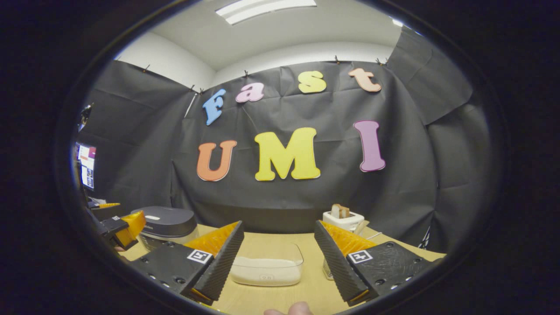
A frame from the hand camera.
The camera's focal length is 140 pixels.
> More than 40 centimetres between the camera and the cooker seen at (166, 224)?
no
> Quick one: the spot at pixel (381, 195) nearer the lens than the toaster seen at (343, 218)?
no
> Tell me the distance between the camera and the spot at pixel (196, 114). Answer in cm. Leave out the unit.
109.9
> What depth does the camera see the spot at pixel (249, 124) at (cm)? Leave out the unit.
89.8
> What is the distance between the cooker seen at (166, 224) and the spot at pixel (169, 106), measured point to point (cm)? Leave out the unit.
131.7
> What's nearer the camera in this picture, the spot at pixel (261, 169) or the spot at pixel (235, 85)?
spot at pixel (261, 169)
